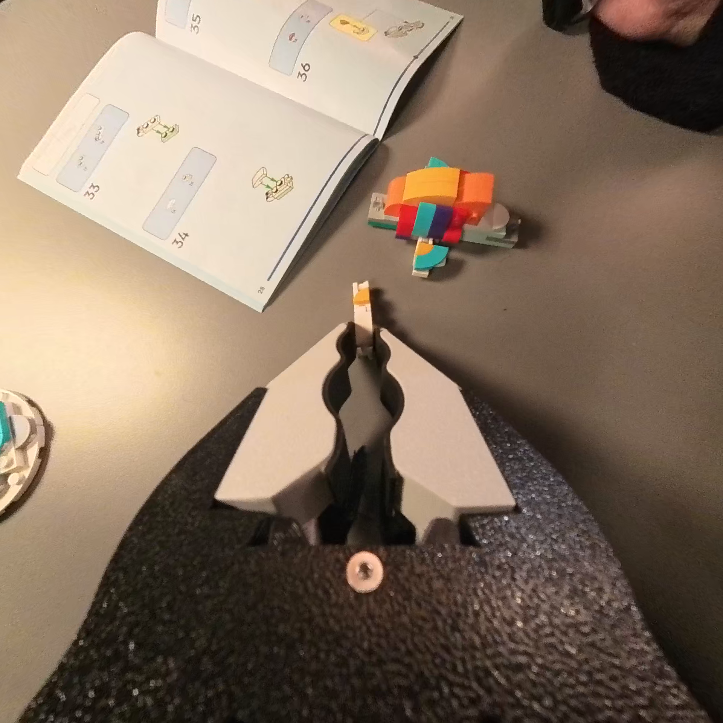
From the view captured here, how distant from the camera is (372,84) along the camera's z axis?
0.18 m

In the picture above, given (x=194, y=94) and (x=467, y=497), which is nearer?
(x=467, y=497)

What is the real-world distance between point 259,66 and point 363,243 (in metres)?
0.14

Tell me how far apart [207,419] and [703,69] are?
331 mm

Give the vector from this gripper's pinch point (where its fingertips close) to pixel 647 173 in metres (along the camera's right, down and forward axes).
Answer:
(0.167, -0.095, 0.025)

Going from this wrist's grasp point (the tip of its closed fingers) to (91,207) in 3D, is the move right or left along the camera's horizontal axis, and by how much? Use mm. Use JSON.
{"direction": "left", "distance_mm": 153}

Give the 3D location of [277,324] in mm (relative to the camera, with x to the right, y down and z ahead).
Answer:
(-43, -19, 157)

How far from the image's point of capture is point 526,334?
15.5 centimetres

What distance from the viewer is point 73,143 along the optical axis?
178 mm

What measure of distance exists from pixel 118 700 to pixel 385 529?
109 mm

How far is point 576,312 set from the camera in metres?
0.16

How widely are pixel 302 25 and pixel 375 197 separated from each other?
0.13 m

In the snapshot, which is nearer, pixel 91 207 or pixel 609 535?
pixel 609 535

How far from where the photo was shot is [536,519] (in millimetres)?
61

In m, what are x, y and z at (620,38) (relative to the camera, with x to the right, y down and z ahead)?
(0.160, -0.200, 0.188)

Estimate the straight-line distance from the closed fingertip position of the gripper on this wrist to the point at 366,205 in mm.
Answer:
77

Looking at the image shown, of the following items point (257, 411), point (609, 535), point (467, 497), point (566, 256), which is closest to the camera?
point (467, 497)

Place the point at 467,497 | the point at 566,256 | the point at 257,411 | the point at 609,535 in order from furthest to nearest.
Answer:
the point at 566,256
the point at 609,535
the point at 257,411
the point at 467,497

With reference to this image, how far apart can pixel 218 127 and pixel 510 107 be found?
0.586 ft

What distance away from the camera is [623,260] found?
164 millimetres

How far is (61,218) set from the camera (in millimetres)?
172

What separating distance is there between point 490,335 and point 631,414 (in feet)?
0.24

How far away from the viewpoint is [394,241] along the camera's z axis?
168 millimetres

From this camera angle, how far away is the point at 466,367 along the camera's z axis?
15.1 cm

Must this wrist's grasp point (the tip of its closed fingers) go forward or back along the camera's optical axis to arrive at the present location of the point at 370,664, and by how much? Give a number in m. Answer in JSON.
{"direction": "back", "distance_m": 0.112}

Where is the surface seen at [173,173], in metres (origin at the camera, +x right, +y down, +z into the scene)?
(-0.107, -0.107, 0.171)

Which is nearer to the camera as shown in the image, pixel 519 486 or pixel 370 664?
pixel 370 664
